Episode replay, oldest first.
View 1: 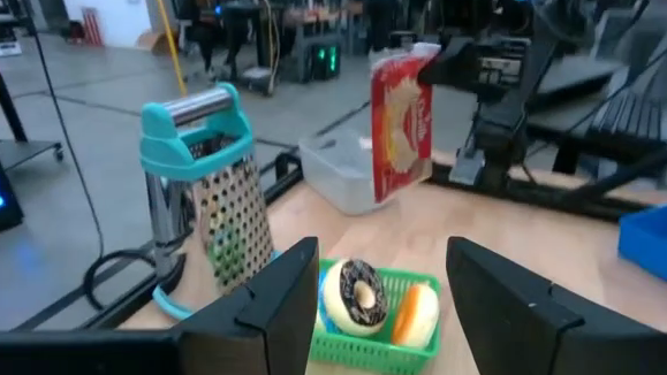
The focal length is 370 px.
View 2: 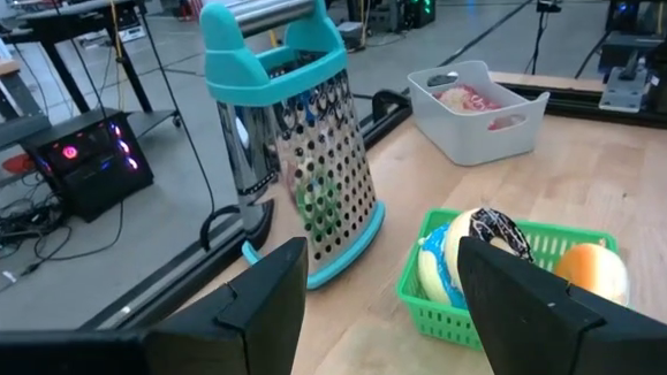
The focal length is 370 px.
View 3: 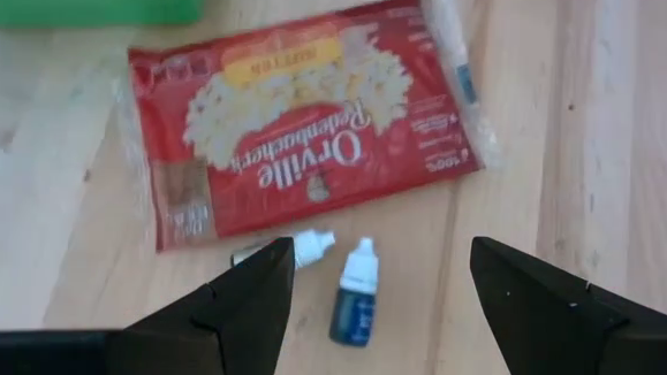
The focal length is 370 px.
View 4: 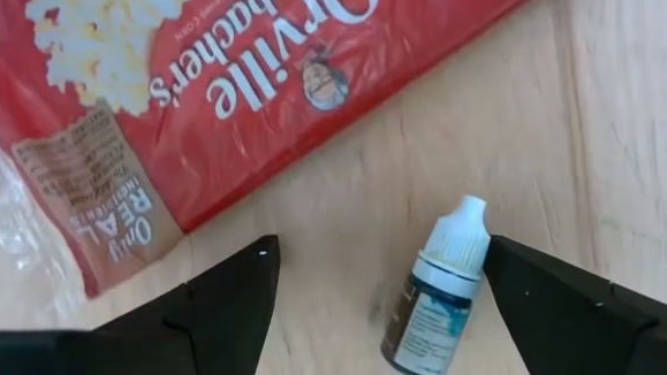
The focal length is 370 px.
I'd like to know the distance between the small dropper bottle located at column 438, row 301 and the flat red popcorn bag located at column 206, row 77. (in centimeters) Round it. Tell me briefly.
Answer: Somewhere around 8 cm.
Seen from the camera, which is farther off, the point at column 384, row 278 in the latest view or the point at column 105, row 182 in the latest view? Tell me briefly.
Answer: The point at column 384, row 278 in the latest view is deeper.
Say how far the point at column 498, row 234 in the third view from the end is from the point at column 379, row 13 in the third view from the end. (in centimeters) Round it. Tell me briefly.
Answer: roughly 472 cm
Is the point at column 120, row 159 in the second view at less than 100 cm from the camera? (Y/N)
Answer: N
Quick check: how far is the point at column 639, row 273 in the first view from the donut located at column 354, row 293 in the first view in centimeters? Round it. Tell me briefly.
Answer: Best guess: 45 cm.
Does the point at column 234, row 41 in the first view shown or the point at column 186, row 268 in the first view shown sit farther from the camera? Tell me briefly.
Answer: My answer is the point at column 234, row 41 in the first view shown.
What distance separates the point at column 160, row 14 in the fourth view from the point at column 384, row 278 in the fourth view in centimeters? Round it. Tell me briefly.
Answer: About 8 cm, straight-line.
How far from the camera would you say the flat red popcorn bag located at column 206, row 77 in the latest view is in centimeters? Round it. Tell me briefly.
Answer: Estimated at 8 cm.
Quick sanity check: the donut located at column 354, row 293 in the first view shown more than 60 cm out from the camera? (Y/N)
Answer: N
